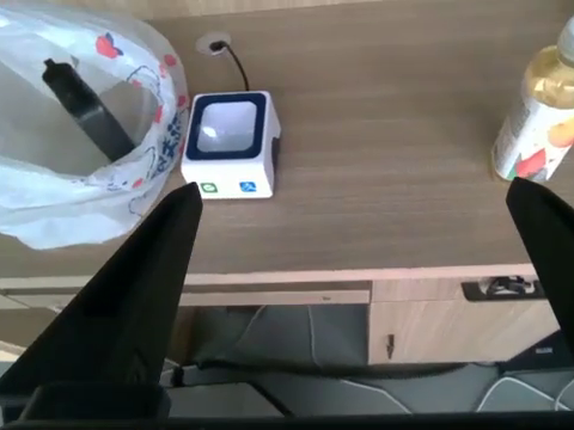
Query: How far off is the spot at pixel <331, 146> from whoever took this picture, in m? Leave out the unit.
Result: 0.49
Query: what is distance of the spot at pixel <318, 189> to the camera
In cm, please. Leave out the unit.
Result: 45
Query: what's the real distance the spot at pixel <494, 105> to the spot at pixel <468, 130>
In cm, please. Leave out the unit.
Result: 6
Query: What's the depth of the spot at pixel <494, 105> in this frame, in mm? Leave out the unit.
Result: 481
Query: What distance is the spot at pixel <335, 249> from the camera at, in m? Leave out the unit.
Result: 0.41
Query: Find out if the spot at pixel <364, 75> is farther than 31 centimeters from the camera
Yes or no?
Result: yes
